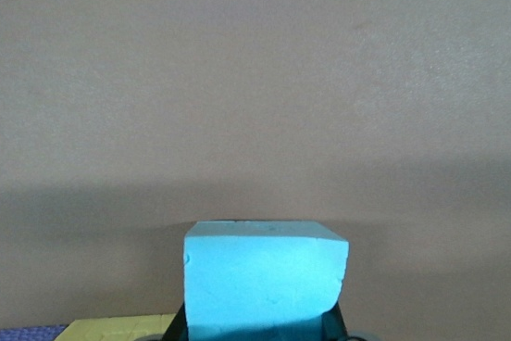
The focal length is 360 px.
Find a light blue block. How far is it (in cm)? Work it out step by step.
Location: (262, 280)
Endpoints: (186, 311), (326, 311)
Apparent size = 326 − 186 = 140 px
True size ≈ 5.1 cm
Distance = focal length × true size ÷ apparent size = 360 × 5.1 ÷ 140 = 13.1 cm
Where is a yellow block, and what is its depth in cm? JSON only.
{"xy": [106, 336], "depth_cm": 18.0}
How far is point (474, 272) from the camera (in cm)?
20.3
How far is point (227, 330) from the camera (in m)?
0.128
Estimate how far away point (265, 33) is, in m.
0.183
